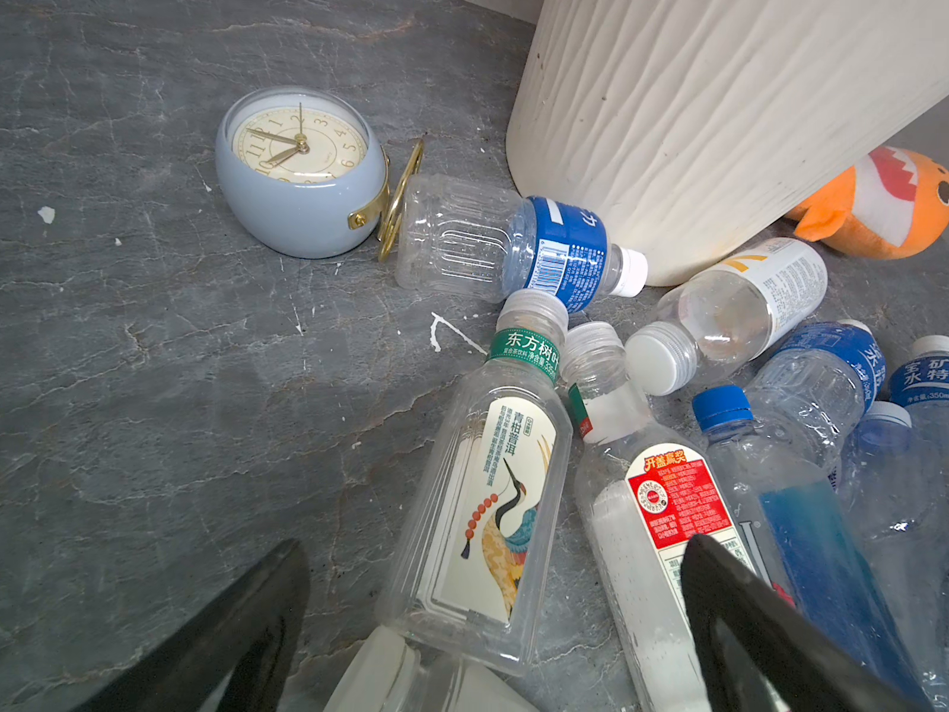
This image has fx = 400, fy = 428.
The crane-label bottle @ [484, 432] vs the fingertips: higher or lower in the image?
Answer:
Higher
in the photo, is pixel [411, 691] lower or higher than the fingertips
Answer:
Lower
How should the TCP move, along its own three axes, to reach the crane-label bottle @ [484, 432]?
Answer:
0.4 cm to the left; 2.0 cm down; 7.2 cm forward
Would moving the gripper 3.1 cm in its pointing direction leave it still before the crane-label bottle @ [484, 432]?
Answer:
Yes
